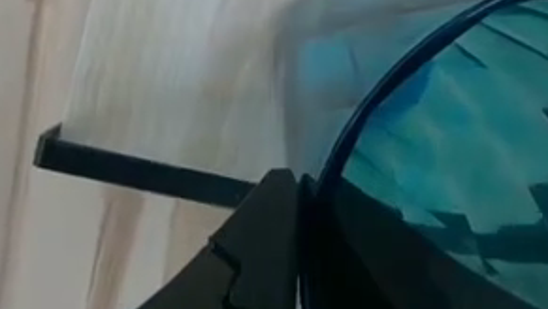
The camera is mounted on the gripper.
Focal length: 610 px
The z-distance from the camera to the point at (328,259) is 3.4 in.
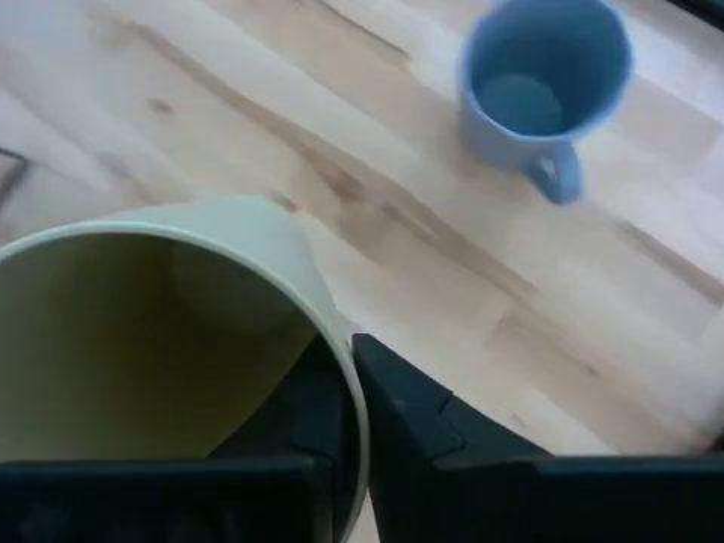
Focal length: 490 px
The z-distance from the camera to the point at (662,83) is 14.4 in.
